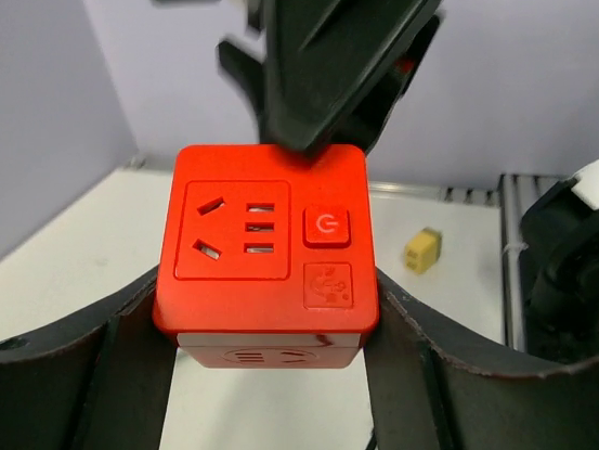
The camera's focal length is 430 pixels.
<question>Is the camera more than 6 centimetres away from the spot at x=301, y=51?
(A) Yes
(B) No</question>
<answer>(A) Yes</answer>
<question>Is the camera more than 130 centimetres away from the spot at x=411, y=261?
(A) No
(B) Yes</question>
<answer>(A) No</answer>
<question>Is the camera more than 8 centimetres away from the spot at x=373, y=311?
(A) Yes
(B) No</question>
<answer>(A) Yes</answer>
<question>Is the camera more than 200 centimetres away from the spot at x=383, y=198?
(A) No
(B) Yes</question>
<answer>(A) No</answer>
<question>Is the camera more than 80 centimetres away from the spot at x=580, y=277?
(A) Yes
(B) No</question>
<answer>(B) No</answer>
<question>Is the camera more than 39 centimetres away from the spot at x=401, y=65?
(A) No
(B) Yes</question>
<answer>(A) No</answer>
